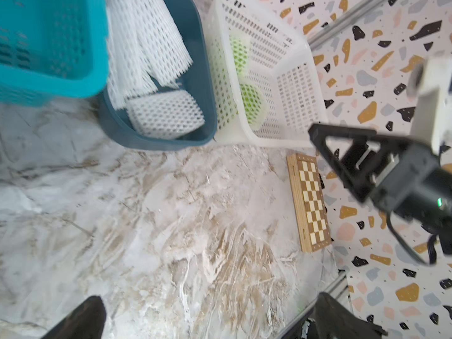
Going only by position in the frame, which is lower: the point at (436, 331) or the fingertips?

The point at (436, 331)

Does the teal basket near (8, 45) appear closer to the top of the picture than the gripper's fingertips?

Yes

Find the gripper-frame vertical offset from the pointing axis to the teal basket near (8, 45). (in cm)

Up 11.0 cm

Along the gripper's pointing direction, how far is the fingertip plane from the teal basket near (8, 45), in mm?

200 mm

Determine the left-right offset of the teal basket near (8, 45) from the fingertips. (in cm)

Left 21.2 cm

